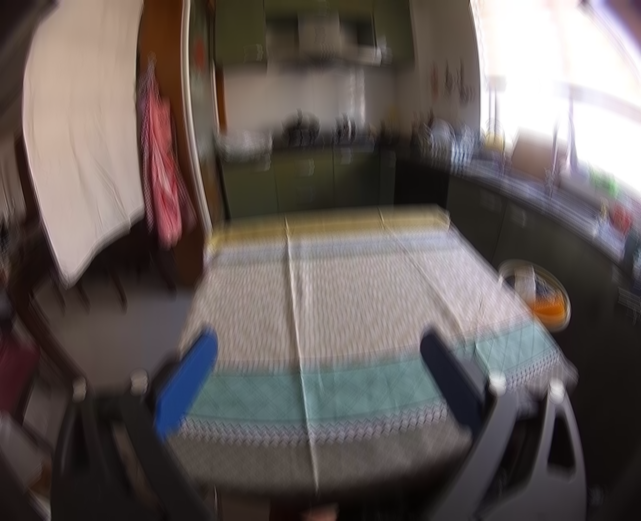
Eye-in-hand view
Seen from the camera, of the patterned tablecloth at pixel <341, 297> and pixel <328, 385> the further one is the patterned tablecloth at pixel <341, 297>.
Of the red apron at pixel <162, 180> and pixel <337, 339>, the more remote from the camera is the red apron at pixel <162, 180>.
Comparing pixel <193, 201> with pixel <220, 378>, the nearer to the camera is pixel <220, 378>.
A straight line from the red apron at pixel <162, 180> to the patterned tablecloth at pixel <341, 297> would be 1181 mm long.
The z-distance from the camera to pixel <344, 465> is 179 mm.
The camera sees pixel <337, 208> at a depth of 2045 mm.
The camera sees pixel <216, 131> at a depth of 1600 mm.
